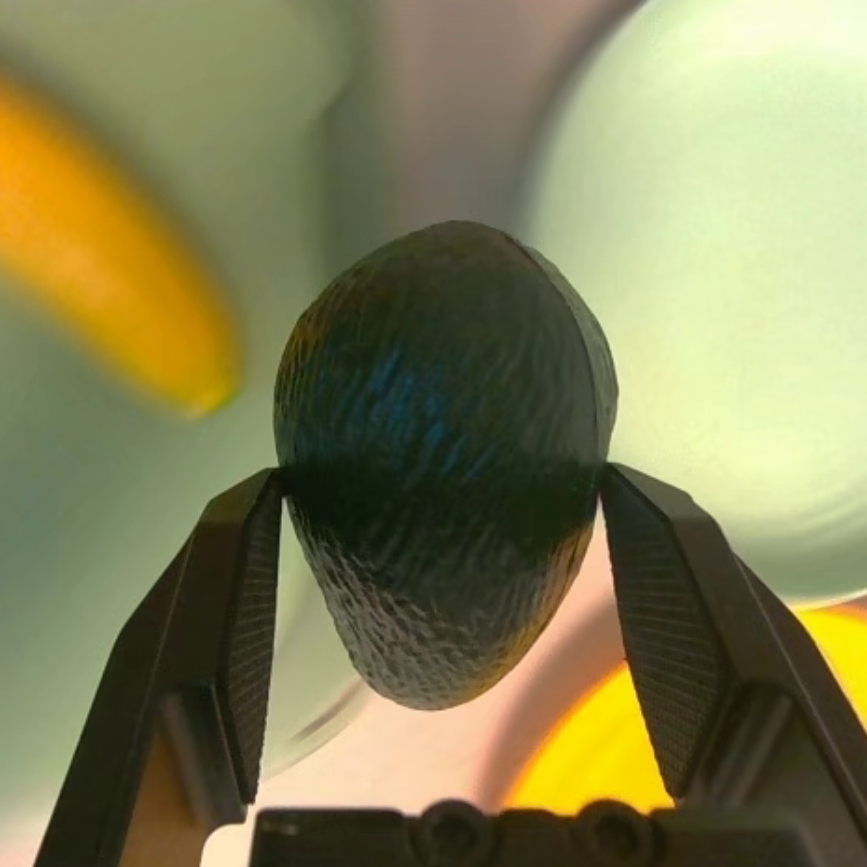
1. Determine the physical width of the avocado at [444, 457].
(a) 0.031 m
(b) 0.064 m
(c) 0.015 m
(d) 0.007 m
(b) 0.064 m
